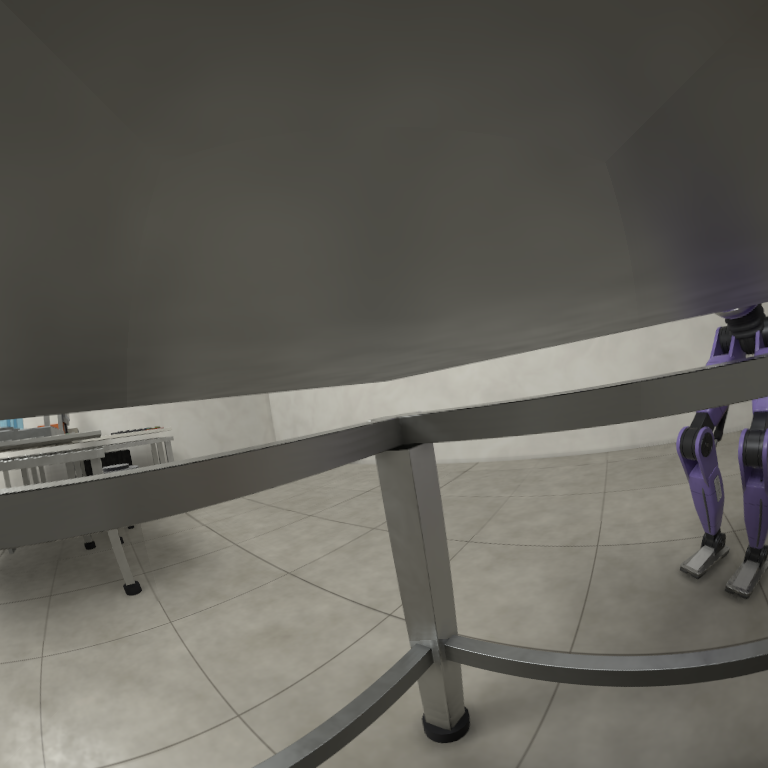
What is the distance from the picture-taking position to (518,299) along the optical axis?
0.114m

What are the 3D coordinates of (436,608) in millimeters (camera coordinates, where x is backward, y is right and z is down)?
(-399, 77, 330)

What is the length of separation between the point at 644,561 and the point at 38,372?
1402 millimetres

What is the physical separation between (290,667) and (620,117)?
1103mm

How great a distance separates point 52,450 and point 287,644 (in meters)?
4.032

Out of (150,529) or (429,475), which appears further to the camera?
(150,529)

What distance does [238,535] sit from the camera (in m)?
1.824

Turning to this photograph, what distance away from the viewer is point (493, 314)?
136 mm

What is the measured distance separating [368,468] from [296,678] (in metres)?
2.933

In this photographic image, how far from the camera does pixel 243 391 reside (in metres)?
0.292

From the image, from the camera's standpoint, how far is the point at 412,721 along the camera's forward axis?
447 mm

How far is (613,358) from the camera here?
2.109 metres

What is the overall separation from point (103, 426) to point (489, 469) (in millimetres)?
4441

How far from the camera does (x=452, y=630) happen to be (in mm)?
423

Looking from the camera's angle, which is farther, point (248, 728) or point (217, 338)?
point (248, 728)

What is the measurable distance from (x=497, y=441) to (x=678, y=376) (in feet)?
8.914

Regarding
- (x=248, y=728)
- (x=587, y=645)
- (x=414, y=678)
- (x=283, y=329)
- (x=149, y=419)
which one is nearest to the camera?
(x=283, y=329)

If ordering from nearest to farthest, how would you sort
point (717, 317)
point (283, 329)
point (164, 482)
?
point (283, 329) < point (164, 482) < point (717, 317)

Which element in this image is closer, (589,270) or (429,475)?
(589,270)

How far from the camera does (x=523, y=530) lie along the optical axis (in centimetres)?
134.8

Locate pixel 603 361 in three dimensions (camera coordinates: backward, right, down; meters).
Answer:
(-2.164, 1.717, -0.176)

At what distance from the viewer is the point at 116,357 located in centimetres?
8.8

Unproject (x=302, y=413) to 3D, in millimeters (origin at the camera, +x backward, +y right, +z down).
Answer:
(-4556, -1160, 420)
